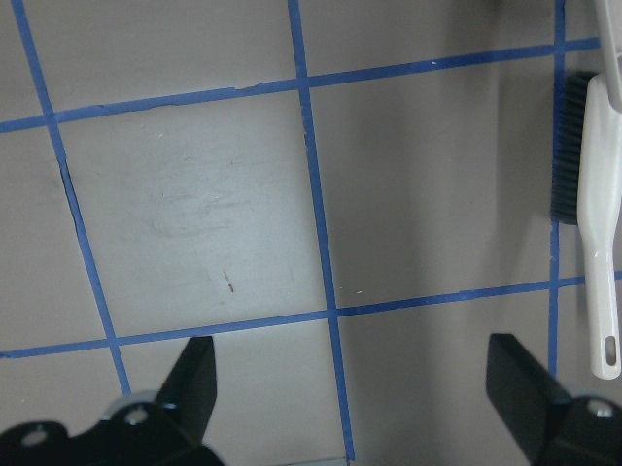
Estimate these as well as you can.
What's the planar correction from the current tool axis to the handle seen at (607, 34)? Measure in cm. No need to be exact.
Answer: 21 centimeters to the right, then 15 centimeters up
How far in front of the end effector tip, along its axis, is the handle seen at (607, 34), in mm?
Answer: approximately 230 millimeters
